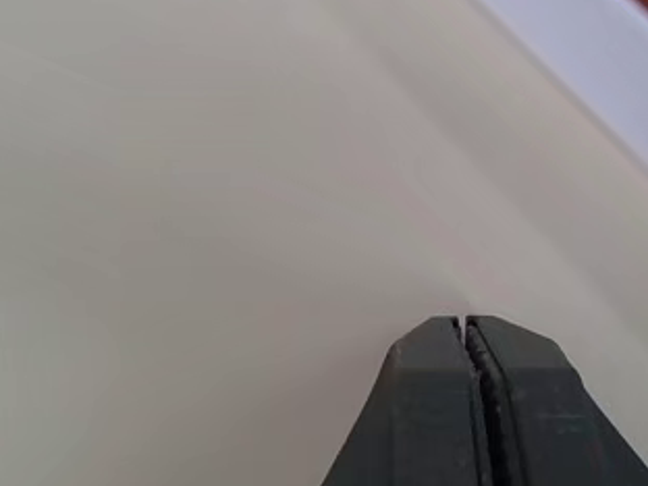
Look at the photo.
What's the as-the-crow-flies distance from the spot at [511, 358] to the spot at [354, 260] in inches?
About 1.4 inches.
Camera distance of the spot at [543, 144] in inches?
About 4.7 inches.
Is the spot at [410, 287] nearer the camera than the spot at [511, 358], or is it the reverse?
The spot at [511, 358].
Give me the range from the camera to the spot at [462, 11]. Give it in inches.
About 5.0 inches.
